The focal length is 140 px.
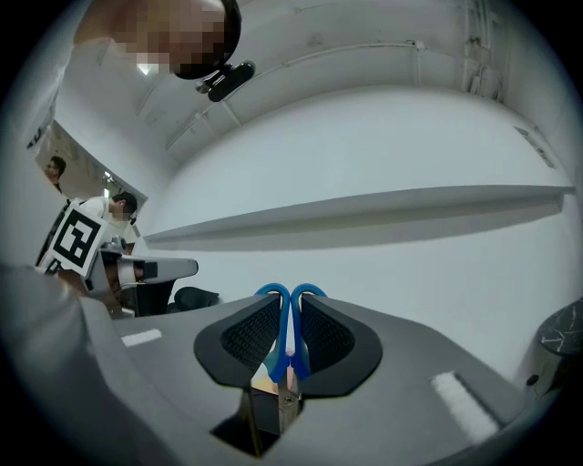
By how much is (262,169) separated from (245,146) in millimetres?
523

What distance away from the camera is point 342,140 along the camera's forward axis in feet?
2.148

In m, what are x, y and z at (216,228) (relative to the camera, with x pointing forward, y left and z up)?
(0.892, 0.537, 0.009)

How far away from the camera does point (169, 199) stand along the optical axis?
1.424 meters

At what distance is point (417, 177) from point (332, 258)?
494 millimetres

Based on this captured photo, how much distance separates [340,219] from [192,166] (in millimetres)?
2083

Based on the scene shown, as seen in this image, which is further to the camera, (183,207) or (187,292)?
(183,207)

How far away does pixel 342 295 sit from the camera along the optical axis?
0.504 metres

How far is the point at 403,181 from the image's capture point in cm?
43.2

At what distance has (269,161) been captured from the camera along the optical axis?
810 millimetres

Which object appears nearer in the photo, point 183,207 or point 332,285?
point 332,285

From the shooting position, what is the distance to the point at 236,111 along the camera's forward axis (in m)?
1.357

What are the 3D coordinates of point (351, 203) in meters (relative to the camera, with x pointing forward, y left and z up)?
(0.534, -0.238, 0.110)

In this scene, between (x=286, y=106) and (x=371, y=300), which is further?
(x=286, y=106)

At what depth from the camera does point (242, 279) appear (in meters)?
0.700

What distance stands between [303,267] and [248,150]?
1.015m

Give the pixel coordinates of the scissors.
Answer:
[291, 328]

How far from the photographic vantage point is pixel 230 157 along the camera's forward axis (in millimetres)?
1093
